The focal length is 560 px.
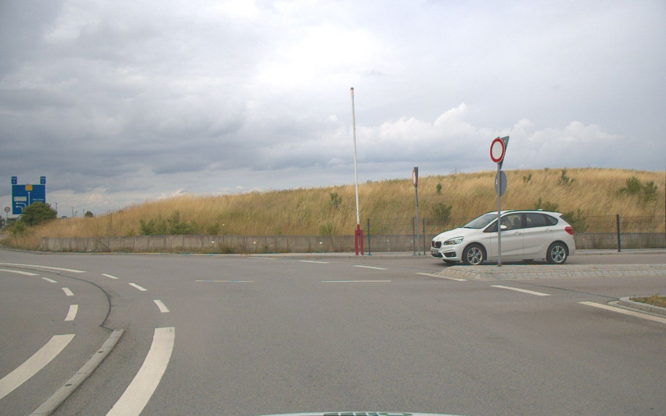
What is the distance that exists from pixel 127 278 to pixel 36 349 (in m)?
8.20

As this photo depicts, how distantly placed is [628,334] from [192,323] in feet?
18.9

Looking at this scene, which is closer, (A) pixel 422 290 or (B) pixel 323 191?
(A) pixel 422 290

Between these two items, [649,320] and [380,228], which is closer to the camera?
[649,320]

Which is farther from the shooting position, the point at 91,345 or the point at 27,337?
the point at 27,337

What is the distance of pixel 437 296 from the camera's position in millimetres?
10157

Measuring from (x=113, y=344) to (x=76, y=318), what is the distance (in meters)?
2.40

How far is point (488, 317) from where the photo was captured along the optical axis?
8.16 metres

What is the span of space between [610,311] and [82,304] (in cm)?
886

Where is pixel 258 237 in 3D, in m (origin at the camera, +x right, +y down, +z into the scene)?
(-3.64, 1.45, 25.53)

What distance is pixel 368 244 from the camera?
987 inches

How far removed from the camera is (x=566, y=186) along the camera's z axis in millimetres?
38591

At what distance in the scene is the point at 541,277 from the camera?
1314 centimetres

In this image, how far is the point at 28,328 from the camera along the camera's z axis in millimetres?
7961

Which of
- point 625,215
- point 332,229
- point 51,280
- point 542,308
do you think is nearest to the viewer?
point 542,308

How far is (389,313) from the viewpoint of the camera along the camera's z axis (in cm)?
851

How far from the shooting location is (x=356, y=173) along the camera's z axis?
67.2 ft

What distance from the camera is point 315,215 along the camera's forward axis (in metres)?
30.1

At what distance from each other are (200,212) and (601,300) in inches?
1068

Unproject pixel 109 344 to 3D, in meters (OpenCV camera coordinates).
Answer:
(-2.72, 1.58, 6.63)

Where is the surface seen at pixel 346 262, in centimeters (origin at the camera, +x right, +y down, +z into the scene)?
(25, 186, 1879)

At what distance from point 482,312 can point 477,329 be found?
1.22m

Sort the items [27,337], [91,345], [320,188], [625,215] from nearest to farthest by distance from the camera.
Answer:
[91,345] < [27,337] < [625,215] < [320,188]
